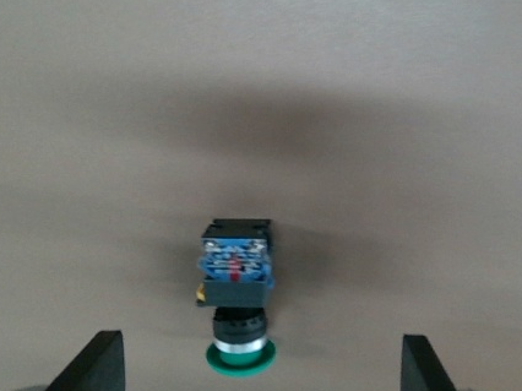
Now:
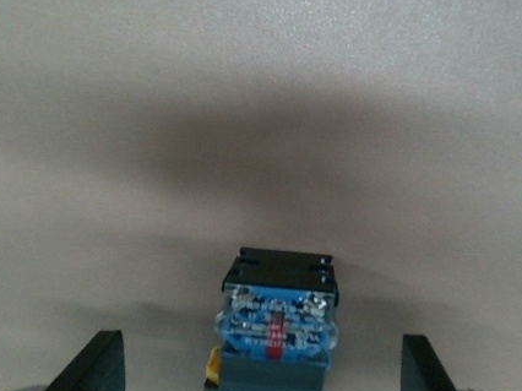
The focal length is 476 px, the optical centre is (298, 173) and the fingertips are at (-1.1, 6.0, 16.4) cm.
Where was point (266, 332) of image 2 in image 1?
[228, 265]
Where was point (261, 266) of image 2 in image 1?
[223, 228]
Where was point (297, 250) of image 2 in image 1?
[248, 217]
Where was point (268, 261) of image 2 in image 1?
[228, 225]
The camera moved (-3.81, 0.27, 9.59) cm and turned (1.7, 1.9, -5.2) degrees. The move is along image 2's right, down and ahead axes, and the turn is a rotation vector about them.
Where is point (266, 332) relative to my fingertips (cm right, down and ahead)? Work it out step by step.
In image 1: (228, 265)
Lens distortion: small
With the camera's turn undone = (228, 265) rotated by (-1.7, -1.9, 5.2) degrees = (203, 273)
Disparity in x = 203 - 266 = -63 px
Pixels from centre = 203 - 298 = -95 px
Depth = (focal length × move right - pixels from centre × move ahead) / disparity = (476 × (-3.81) - (-95) × 9.59) / (-63) = (-1813.56 - (-911.05)) / (-63) = -902.51 / (-63) = 14.3 cm
Right of the camera = (x - centre x) × depth / focal length = (266 - 298) × 14.3 / 476 = -1.0 cm
Down from the camera = (y - centre y) × depth / focal length = (332 - 173) × 14.3 / 476 = 4.8 cm
From the fingertips = (right, down, depth) - fingertips = (-1.0, 4.8, 14.3) - (-1.1, 6.0, 16.4) = (0.1, -1.2, -2.1) cm
Between the fingers? maybe
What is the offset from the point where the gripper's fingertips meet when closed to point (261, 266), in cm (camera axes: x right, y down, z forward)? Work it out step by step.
In image 1: (223, 228)
Lens distortion: small
With the camera's turn undone = (223, 228) rotated by (-1.7, -1.9, 5.2) degrees = (201, 235)
Disparity in x = 201 - 261 = -60 px
Pixels from centre = 201 - 298 = -97 px
Depth = (focal length × move right - pixels from centre × move ahead) / disparity = (476 × (-3.81) - (-97) × 9.59) / (-60) = (-1813.56 - (-930.23)) / (-60) = -883.33 / (-60) = 14.7 cm
Right of the camera = (x - centre x) × depth / focal length = (261 - 298) × 14.7 / 476 = -1.1 cm
Down from the camera = (y - centre y) × depth / focal length = (266 - 173) × 14.7 / 476 = 2.9 cm
From the fingertips = (right, down, depth) - fingertips = (-1.1, 2.9, 14.7) - (-1.1, 6.0, 16.4) = (0.0, -3.1, -1.7) cm
Between the fingers? no
